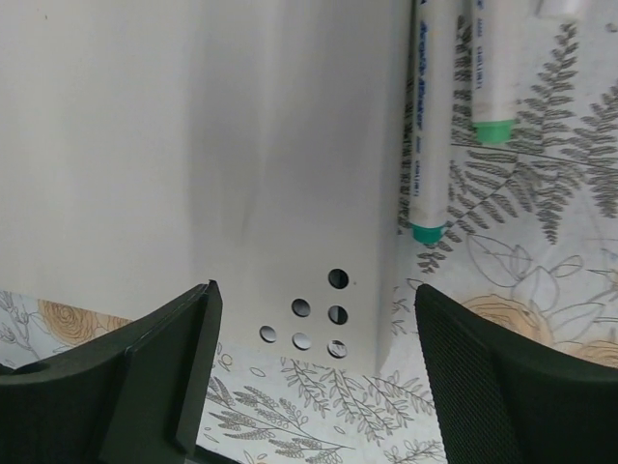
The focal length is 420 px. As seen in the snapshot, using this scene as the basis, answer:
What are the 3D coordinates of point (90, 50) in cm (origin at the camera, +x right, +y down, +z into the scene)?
(-8.7, -7.2, 16.8)

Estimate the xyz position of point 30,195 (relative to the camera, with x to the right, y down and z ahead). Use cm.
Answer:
(-13.8, -1.8, 20.8)

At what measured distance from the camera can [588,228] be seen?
13.7 centimetres

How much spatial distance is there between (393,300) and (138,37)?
0.14 meters

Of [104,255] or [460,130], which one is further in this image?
[104,255]

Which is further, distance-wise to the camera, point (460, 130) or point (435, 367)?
point (460, 130)

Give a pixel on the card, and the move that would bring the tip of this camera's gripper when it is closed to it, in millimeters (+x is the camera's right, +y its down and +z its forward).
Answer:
(103,145), offset (-91, -57, 32)

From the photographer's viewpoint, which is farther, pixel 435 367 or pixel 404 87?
pixel 404 87

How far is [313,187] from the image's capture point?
144mm

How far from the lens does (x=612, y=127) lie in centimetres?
12.7

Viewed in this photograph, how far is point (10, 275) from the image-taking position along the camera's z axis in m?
0.23

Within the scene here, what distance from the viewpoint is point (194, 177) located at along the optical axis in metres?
0.16

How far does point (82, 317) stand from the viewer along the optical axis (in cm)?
22.6

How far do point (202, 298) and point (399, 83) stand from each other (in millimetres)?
93

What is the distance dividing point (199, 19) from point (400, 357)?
5.90 inches

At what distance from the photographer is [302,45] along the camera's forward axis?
132 millimetres

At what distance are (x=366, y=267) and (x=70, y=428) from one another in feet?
0.33

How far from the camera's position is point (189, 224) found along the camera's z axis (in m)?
0.17
